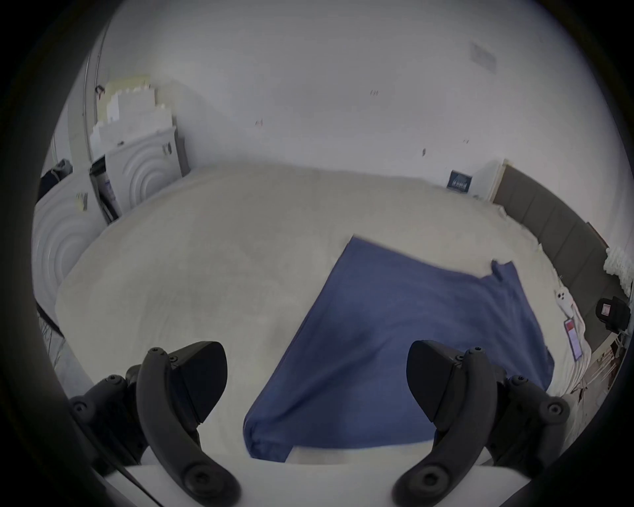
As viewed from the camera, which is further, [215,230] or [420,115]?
[420,115]

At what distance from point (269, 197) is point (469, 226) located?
30.22 inches

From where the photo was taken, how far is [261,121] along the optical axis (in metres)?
0.904

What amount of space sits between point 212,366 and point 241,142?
1273mm

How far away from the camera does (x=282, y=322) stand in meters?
0.294

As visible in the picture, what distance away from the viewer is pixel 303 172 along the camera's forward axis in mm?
886

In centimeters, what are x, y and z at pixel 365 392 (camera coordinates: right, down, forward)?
(6.8, 19.9, 21.4)

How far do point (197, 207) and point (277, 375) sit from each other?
2.011 feet

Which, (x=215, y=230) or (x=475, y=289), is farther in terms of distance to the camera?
(x=215, y=230)

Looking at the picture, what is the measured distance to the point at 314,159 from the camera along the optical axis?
3.365 feet

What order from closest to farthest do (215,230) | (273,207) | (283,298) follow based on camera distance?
(283,298), (215,230), (273,207)

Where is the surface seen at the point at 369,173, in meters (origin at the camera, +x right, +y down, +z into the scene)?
(0.309, -0.484, 1.031)

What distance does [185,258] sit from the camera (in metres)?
0.387

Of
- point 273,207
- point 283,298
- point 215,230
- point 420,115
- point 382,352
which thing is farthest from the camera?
point 420,115

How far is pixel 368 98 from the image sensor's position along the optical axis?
2.472 feet

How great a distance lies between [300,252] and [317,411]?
0.317 m

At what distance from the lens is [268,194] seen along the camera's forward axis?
25.59 inches

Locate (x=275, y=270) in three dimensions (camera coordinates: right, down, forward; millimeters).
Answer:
(-87, 34, 379)

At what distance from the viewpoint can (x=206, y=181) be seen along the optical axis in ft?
2.576

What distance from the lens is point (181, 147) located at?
3.326ft

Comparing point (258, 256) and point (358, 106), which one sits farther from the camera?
point (358, 106)

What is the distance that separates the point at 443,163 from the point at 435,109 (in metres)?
0.344

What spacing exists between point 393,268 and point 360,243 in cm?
10.3
